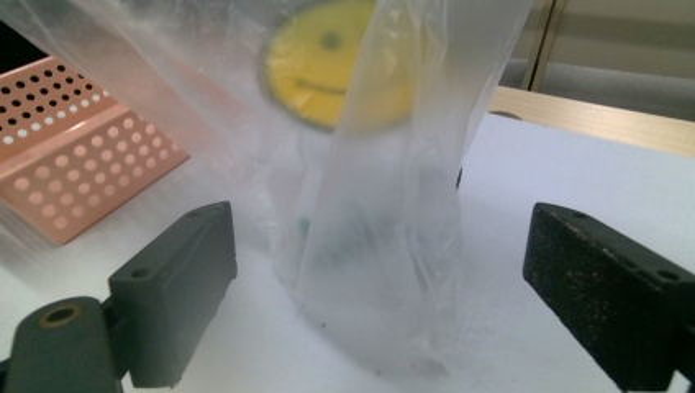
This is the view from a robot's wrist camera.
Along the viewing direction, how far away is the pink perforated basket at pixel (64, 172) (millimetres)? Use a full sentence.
From the viewpoint of this photo, the pink perforated basket at pixel (64, 172) is 286 mm away.
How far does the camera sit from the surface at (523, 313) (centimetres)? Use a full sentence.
The range from the camera to the surface at (523, 313) is 22.7 cm.
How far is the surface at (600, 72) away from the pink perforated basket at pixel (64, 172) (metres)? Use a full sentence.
Measured point to point, the surface at (600, 72) and the pink perforated basket at pixel (64, 172) are 1.636 m apart.
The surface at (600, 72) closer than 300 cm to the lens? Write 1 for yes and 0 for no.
1
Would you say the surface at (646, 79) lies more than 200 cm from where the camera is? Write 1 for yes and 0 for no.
0
